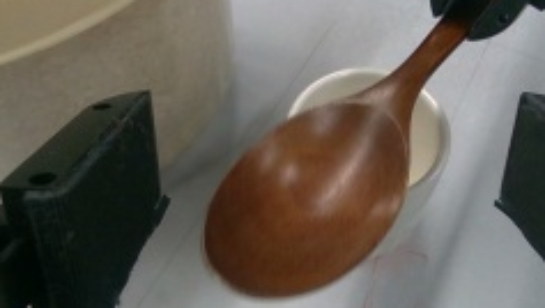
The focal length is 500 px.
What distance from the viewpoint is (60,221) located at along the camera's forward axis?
7.5cm

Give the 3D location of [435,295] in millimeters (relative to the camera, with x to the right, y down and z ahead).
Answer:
(75, 65, 224)

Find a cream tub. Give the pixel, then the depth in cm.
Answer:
(40, 77), 16.3 cm

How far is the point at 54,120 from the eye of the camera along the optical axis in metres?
0.18

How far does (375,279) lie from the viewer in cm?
23.1

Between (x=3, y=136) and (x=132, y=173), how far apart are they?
107mm

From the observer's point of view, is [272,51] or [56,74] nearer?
[56,74]

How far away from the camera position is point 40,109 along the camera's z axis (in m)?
0.17

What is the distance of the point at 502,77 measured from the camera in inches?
11.24

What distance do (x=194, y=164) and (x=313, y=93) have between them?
0.307ft

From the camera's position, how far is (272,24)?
319mm

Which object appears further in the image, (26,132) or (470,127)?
(470,127)

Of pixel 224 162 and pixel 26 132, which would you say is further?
pixel 224 162

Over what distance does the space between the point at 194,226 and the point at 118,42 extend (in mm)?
110

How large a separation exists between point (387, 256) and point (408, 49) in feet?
0.44

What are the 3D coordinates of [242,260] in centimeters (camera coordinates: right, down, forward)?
(-0.7, 2.7, 12.7)

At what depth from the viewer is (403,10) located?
0.32 m

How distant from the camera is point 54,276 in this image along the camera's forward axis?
7.7 cm
